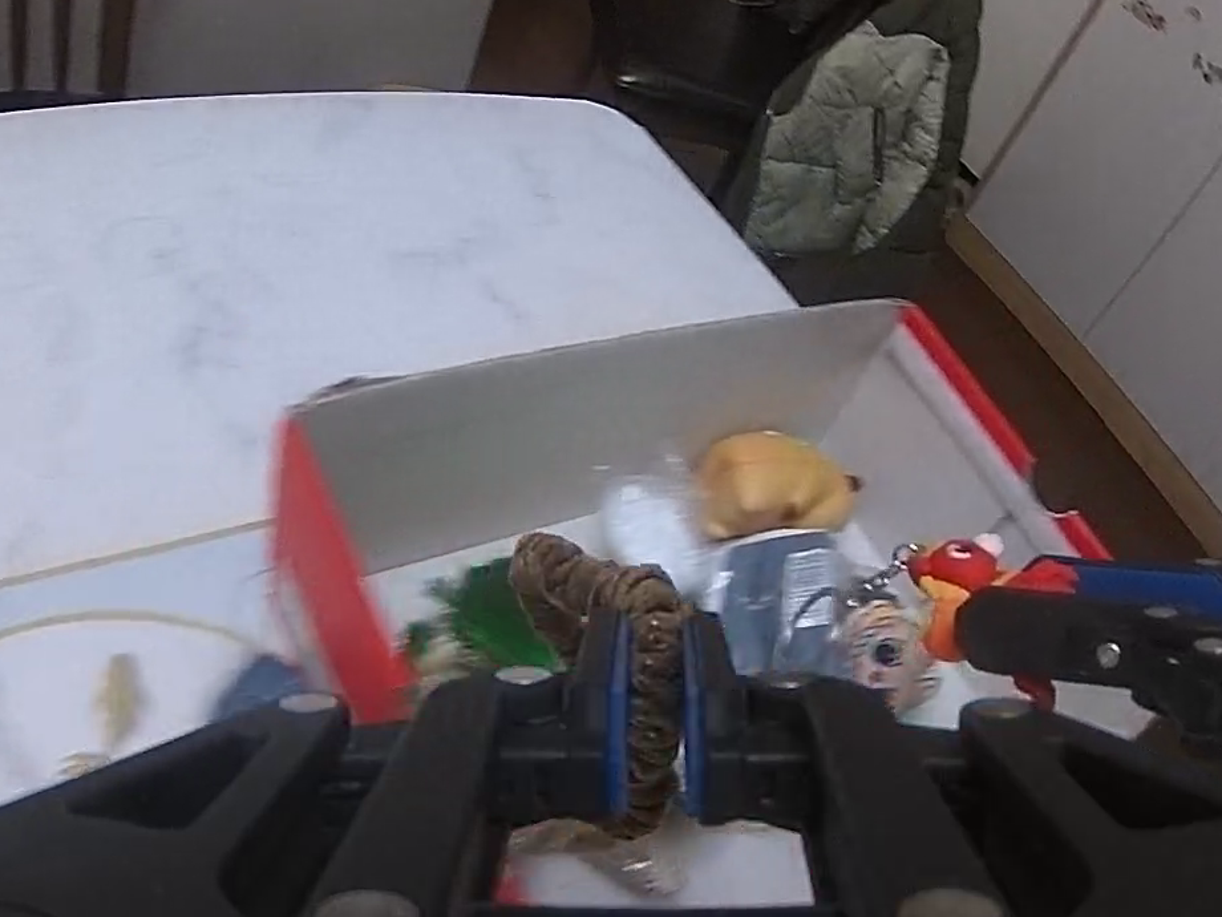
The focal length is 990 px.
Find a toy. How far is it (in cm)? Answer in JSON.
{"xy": [760, 481], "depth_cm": 41.7}
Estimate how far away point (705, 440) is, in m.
0.43
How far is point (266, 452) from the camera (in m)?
0.39
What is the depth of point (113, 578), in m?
0.33
